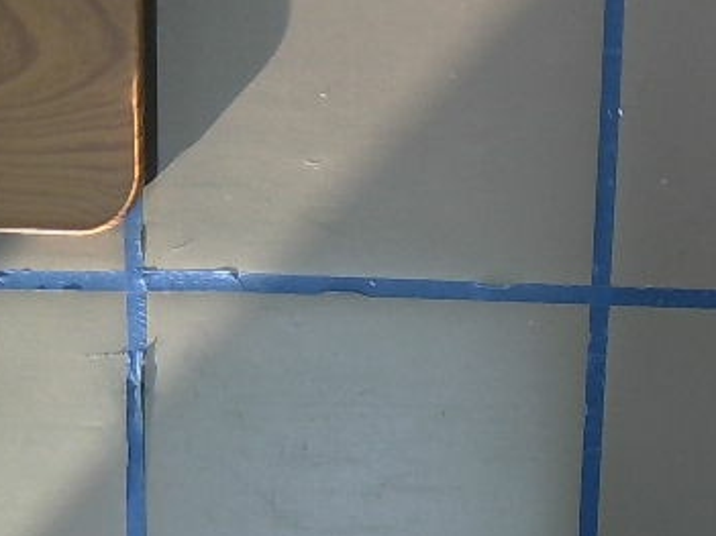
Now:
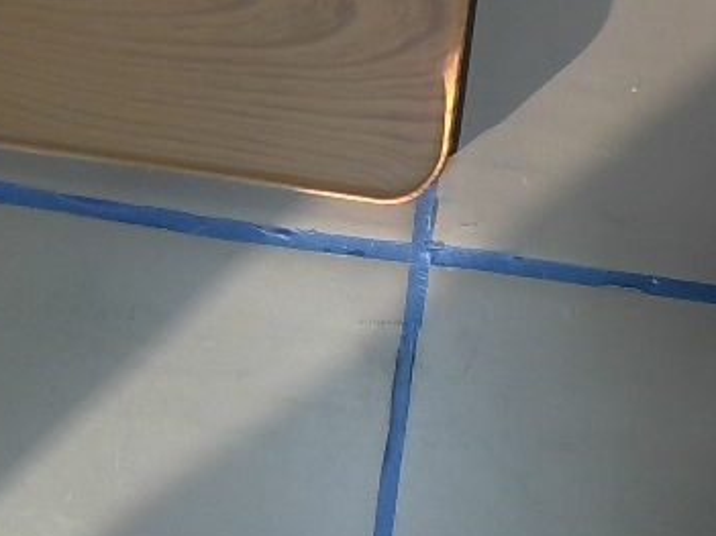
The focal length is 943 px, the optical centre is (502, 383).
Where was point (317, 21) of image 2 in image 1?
[1, 63]
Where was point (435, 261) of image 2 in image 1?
[151, 287]
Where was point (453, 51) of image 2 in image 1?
[134, 77]
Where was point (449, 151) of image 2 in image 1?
[143, 176]
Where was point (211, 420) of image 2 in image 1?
out of view
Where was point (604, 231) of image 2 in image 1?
[314, 238]
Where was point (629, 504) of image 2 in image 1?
[379, 510]
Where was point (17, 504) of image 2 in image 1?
out of view
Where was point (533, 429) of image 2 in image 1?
[272, 444]
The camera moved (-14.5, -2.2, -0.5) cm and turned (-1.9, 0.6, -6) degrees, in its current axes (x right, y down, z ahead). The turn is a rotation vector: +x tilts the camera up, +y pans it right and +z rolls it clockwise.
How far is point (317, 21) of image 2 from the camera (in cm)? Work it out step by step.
In image 1: (1, 63)
Lens distortion: small
Without the rotation = (1, 63) rotated by (1.9, -0.6, 6) degrees = (20, -26)
Disparity in x = 20 − 317 = -297 px
Pixels from centre = 20 − 502 = -482 px
Depth = (focal length × move right − pixels from centre × move ahead) ÷ disparity = (943 × (-14.5) − (-482) × (-0.5)) ÷ (-297) = (-13673.5 − 241) ÷ (-297) = -13914.5 ÷ (-297) = 46.9 cm
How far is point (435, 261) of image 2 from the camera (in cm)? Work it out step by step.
In image 1: (151, 287)
Lens distortion: small
Without the rotation = (151, 287) rotated by (1.9, -0.6, 6) degrees = (152, 218)
Disparity in x = 152 − 435 = -283 px
Pixels from centre = 152 − 502 = -350 px
Depth = (focal length × move right − pixels from centre × move ahead) ÷ disparity = (943 × (-14.5) − (-350) × (-0.5)) ÷ (-283) = (-13673.5 − 175) ÷ (-283) = -13848.5 ÷ (-283) = 48.9 cm
